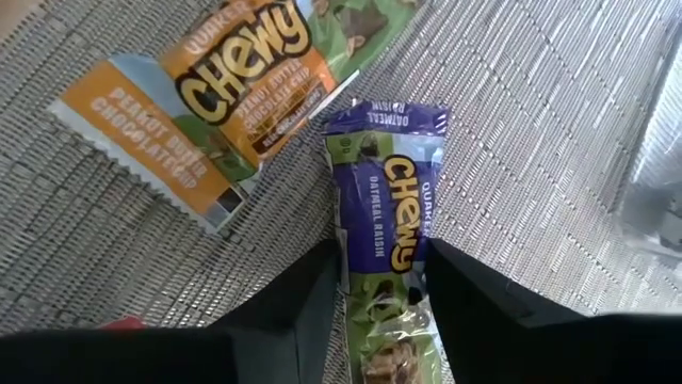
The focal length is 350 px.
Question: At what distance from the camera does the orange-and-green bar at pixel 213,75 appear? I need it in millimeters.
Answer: It's roughly 73 mm from the lens.

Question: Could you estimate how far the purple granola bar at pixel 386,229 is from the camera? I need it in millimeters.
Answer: It's roughly 88 mm from the lens.

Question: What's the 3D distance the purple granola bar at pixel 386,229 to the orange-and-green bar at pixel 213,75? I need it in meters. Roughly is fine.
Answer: My estimate is 0.05 m.

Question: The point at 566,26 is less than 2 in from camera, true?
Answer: No

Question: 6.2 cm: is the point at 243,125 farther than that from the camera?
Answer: Yes

